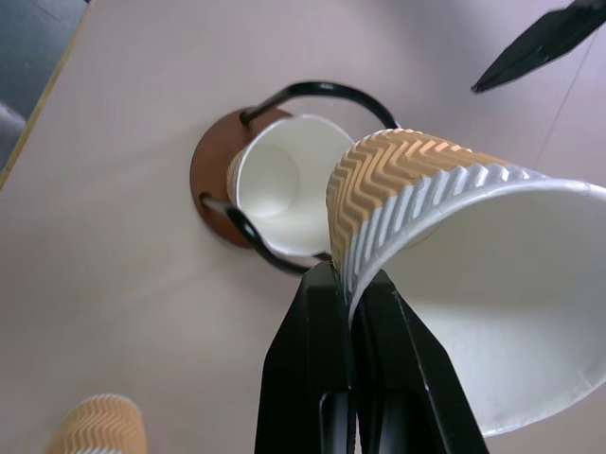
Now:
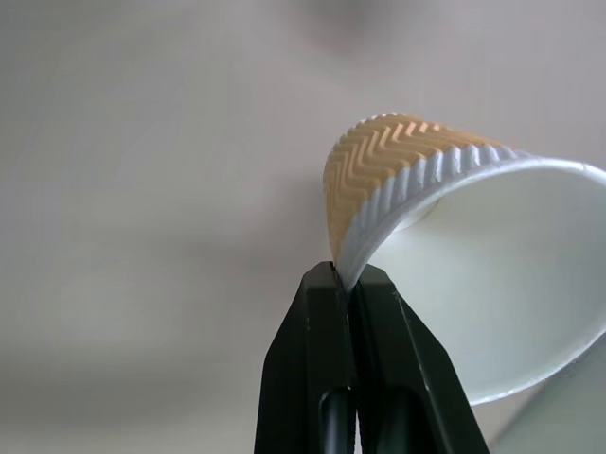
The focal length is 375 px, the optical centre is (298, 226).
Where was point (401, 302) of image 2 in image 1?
on the gripper
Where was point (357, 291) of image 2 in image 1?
on the gripper
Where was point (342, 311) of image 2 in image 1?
on the gripper
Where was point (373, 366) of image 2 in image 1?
on the gripper
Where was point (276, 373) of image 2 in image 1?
on the gripper
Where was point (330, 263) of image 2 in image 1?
on the gripper
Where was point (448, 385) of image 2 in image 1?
on the gripper
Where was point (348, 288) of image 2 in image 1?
on the gripper
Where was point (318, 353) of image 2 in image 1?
on the gripper
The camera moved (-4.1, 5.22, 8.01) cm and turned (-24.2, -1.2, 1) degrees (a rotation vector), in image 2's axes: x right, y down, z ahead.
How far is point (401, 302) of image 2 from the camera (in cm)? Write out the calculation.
Same point in image 1: it moves with the camera, so can't triangulate
Estimated depth ≈ 7.4 cm
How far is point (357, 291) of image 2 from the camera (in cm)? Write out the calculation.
Same point in image 1: it moves with the camera, so can't triangulate
Estimated depth ≈ 7.5 cm
